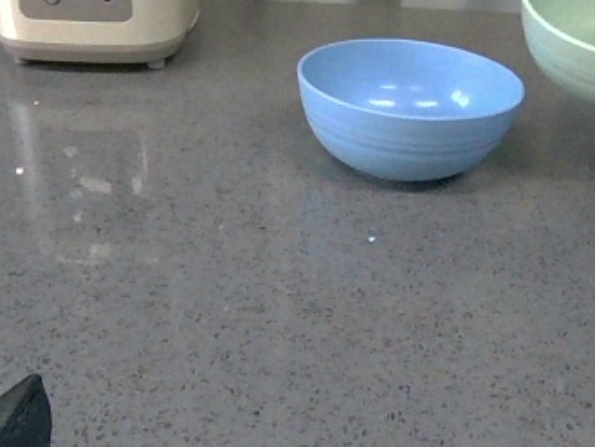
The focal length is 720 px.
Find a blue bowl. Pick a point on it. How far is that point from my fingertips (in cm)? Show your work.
Where the fingertips would meet: at (338, 404), depth ≈ 10.2 cm
Blue bowl: at (413, 128), depth ≈ 37.6 cm
Forward = object depth − fingertip depth = 37.6 − 10.2 = 27.4 cm
Right of the fingertips ≈ 6.3 cm
Down from the fingertips ≈ -8.6 cm
Straight-line distance = √(forward² + right² + down²) = √(27.4² + 6.3² + (-8.6)²) = 29.4 cm
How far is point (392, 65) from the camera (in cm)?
48.3
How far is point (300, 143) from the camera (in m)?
0.473
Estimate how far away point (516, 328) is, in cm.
31.9
